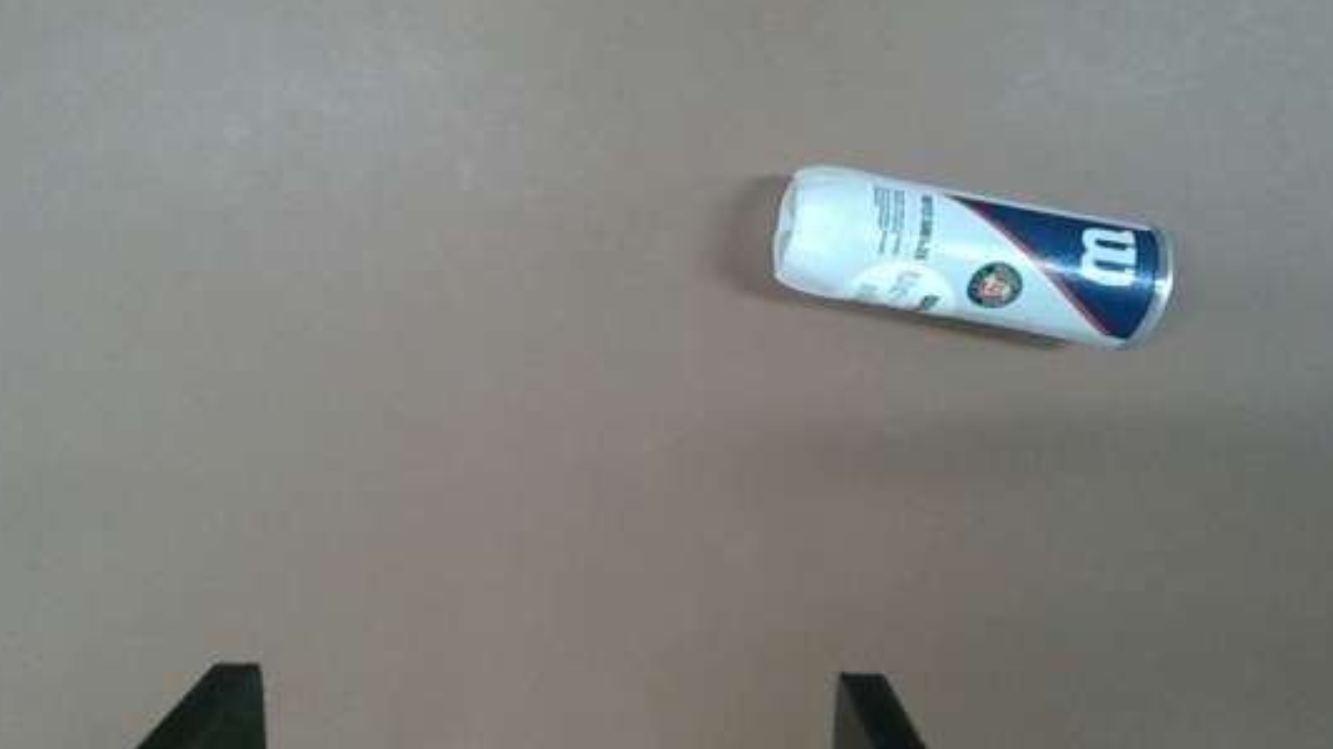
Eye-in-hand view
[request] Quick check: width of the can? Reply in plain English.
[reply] The can is approximately 2.8 inches in width.
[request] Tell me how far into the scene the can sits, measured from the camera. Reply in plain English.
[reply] The camera is separated from the can by 21.2 inches.
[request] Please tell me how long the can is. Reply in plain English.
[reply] In the real world, the longest dimension of the can is about 8.6 inches.
